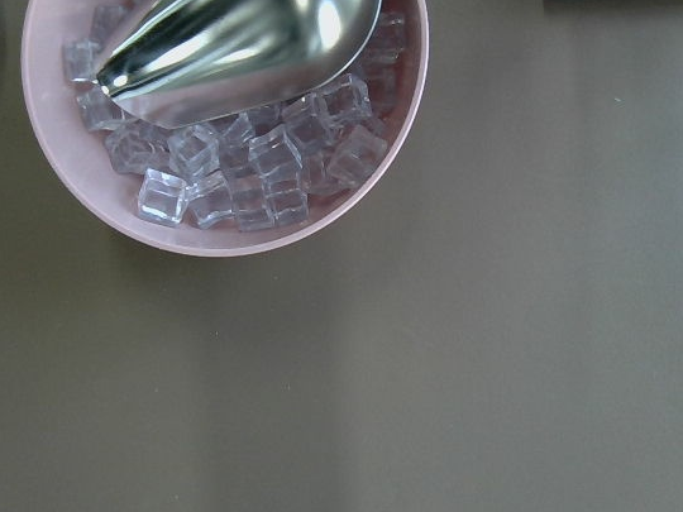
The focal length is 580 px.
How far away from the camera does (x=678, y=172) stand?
13.62 inches

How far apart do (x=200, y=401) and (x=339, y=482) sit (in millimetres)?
101

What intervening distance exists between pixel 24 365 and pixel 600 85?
0.404 metres

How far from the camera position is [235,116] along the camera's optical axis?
312 mm

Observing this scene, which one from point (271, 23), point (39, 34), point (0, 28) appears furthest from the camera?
point (0, 28)

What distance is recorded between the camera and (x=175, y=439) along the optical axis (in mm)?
372

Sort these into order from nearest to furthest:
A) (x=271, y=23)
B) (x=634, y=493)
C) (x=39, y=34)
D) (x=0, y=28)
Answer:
(x=271, y=23) → (x=39, y=34) → (x=634, y=493) → (x=0, y=28)

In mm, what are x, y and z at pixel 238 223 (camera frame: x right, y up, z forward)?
(-58, 18, 327)

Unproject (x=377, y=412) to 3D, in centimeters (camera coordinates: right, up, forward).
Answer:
(2.2, -9.7, 36.1)

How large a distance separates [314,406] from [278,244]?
132 mm

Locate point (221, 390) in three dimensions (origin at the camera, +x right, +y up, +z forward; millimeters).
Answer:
(-76, -85, 370)

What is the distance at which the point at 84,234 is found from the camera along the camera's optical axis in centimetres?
38.0

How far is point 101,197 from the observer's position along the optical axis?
0.299 m

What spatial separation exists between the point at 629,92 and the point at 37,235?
0.382m

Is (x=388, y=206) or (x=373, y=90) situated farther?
(x=388, y=206)

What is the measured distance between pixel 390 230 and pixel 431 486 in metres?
0.159

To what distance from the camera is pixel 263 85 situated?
288 millimetres

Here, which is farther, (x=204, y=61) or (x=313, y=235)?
(x=313, y=235)

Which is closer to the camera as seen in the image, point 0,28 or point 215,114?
point 215,114

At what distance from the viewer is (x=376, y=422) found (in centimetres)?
36.1

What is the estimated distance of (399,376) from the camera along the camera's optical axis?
360mm

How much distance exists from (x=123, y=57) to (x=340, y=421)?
23.9 centimetres

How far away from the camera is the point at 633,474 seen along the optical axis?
1.135 ft
